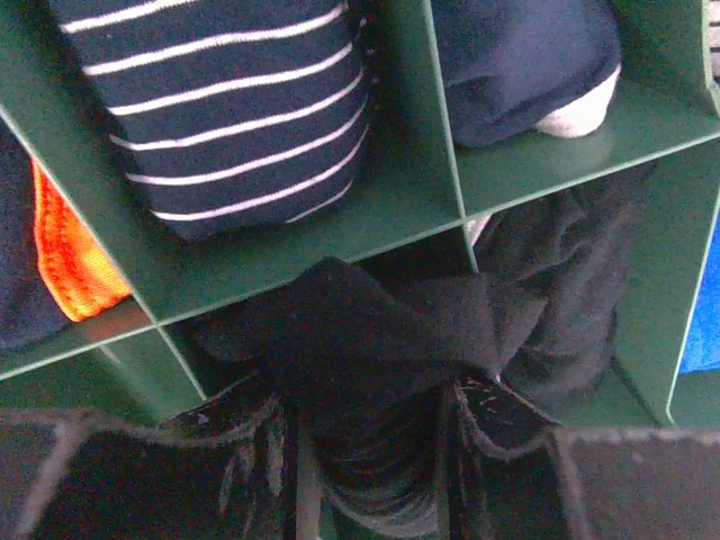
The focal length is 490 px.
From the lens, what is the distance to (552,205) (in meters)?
0.100

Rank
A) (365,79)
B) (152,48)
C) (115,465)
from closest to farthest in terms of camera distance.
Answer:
(115,465), (152,48), (365,79)

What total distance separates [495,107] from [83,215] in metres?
0.075

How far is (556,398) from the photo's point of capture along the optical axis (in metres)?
0.155

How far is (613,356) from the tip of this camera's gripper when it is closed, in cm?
8.9

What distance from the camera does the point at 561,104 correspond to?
0.097 metres

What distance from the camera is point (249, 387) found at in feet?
0.307

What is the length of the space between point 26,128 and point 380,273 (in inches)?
2.57

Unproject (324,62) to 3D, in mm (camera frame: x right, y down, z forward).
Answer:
(-6, -34, 81)

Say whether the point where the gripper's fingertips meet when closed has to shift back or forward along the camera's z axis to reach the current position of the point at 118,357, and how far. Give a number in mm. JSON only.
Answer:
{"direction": "forward", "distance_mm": 24}

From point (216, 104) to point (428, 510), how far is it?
9.9cm

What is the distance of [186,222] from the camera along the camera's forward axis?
3.50 inches

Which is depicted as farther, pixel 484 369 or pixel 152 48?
pixel 484 369

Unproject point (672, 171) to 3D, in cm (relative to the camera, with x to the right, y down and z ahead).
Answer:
(7.5, -2.4, 11.0)

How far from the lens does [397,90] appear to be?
3.74 inches

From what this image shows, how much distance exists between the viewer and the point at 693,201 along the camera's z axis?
107 millimetres

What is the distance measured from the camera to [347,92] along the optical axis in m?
0.088

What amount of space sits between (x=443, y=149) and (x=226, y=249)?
0.046 metres

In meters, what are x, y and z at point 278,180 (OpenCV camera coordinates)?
(-0.014, -0.016, 0.087)

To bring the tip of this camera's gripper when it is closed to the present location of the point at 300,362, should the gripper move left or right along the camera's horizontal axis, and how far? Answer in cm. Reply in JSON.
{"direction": "left", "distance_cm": 1.8}

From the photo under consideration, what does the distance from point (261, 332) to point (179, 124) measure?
0.039m

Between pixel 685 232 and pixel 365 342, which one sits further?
pixel 685 232

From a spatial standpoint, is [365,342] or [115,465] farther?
[365,342]

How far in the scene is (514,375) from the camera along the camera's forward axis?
14.4cm

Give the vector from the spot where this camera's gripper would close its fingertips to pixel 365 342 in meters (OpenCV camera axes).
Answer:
(-0.006, -0.005, -0.057)

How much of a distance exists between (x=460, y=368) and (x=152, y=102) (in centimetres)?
7.2

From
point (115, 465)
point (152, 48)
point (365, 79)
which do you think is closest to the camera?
point (115, 465)
